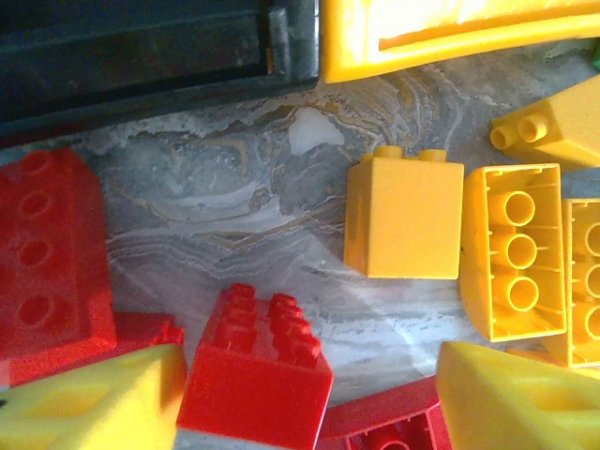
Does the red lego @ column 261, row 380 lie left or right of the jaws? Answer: Left.
